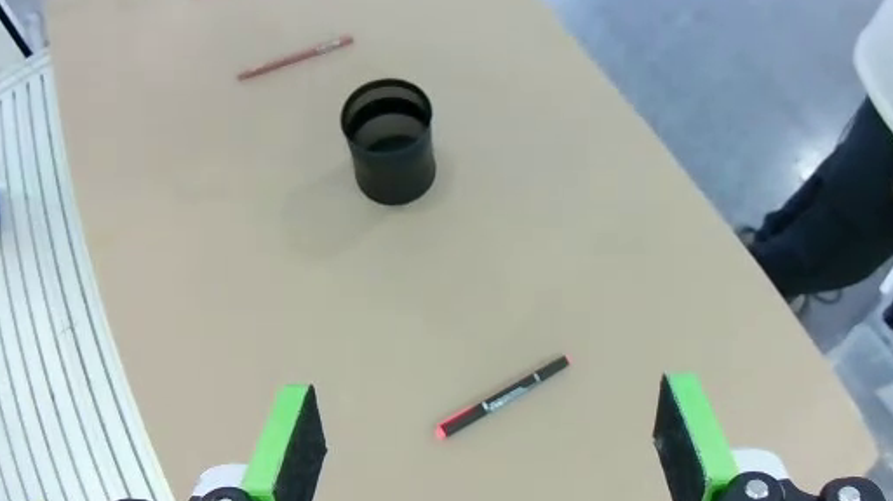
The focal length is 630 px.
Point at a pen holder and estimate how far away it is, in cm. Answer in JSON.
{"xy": [387, 113], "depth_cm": 60.4}
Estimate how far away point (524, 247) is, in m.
0.608
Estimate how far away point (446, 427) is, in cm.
52.5
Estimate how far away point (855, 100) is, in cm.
192.4
